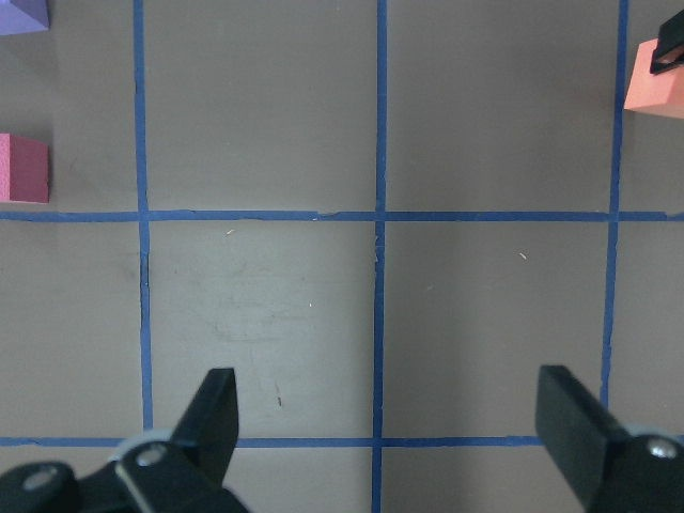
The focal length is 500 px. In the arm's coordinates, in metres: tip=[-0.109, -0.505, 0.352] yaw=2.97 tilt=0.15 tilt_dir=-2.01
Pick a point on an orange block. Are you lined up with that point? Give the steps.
Orange block: pixel (656, 95)
Going straight down, the gripper lands at: (356, 272)
Error right in the picture ≈ 0.254 m
Error up in the picture ≈ 0.154 m
Picture right, in the arm's axes = (cos(yaw), sin(yaw)) = (cos(2.97), sin(2.97)) = (-0.985, 0.171)
Picture up, in the arm's axes = (-sin(yaw), cos(yaw)) = (-0.171, -0.985)
Move = error right × picture right + error up × picture up = 0.254 × (-0.985, 0.171) + 0.154 × (-0.171, -0.985) = (-0.277, -0.108) m
Goal = tip + move = (-0.109, -0.505) + (-0.277, -0.108) = (-0.386, -0.613) m
Distance to move = √((-0.277)² + (-0.108)²) = 0.297 m
Lined up (within 0.02 m)? 0.297 ≥ 0.02, so no
